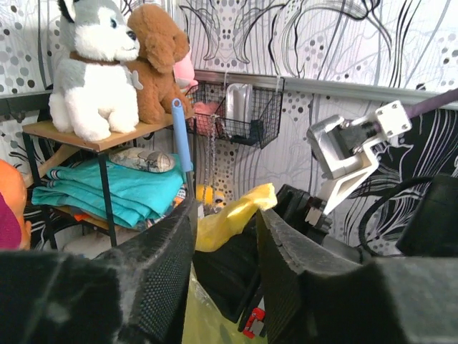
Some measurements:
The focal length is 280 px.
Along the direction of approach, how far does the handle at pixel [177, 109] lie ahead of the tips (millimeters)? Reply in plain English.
For the fingertips to be even with the handle at pixel [177, 109], the arm must advance 370mm.

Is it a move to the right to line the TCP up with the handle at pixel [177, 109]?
No

